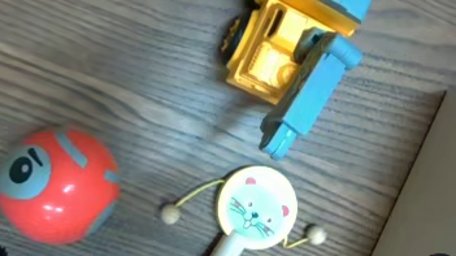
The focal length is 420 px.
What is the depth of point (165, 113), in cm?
26.1
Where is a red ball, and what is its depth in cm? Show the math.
Location: (57, 183)
Opposite edges: (17, 227), (100, 144)
Apparent size = sqrt((100 - 17)^2 + (227 - 144)^2) = 117 px
True size ≈ 5.6 cm
Depth = focal length * true size / apparent size = 420 * 5.6 / 117 = 20.1 cm
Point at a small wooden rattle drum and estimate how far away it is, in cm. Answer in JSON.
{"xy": [257, 196], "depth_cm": 26.2}
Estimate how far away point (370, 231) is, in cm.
28.5
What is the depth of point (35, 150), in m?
0.20
